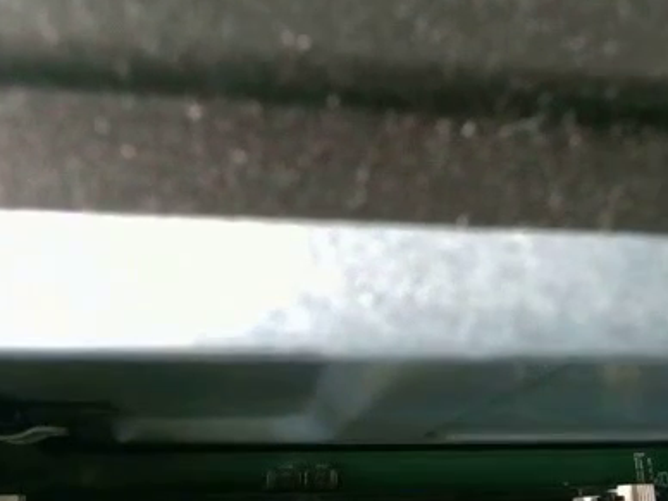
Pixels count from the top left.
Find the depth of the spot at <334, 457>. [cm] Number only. 16.6
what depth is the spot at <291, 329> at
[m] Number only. 0.025
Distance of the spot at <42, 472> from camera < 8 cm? No
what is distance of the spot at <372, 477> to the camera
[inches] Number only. 6.5
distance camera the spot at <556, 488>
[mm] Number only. 168
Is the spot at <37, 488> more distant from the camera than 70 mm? Yes
